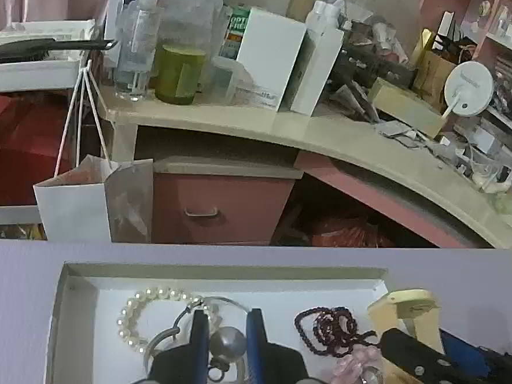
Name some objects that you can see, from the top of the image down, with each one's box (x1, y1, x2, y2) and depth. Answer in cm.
white box: [236, 7, 306, 110], 58.9 cm
white box: [282, 28, 345, 116], 63.1 cm
white paper bag: [34, 156, 153, 243], 49.5 cm
pearl bracelet: [116, 286, 220, 356], 25.0 cm

